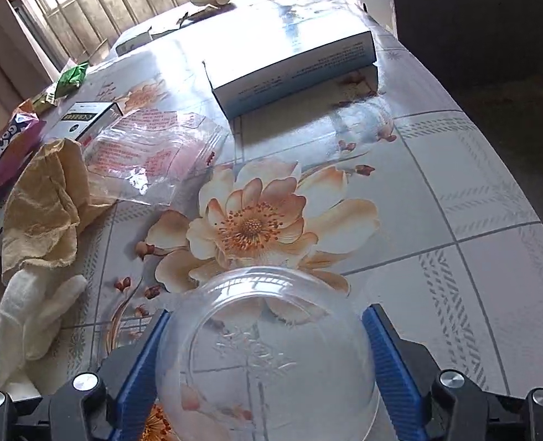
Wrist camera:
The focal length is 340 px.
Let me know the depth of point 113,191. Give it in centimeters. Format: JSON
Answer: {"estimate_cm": 24.4}
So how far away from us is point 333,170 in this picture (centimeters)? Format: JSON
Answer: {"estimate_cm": 19.6}
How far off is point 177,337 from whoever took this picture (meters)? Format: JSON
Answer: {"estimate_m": 0.097}
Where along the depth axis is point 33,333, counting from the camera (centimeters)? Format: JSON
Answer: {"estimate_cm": 16.4}
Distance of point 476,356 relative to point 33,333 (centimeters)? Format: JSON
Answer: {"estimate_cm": 23.7}
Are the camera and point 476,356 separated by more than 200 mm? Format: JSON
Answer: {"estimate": false}
